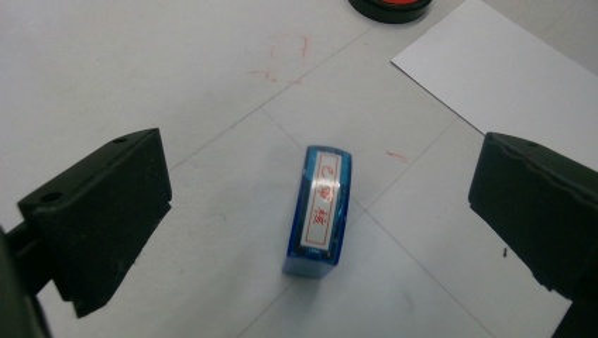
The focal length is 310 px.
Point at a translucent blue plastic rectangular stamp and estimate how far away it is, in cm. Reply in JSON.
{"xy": [322, 199], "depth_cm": 11.4}
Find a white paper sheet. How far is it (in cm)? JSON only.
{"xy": [509, 83], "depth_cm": 21.5}
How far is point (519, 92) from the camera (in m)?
0.213
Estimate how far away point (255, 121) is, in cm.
19.1
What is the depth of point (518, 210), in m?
0.073
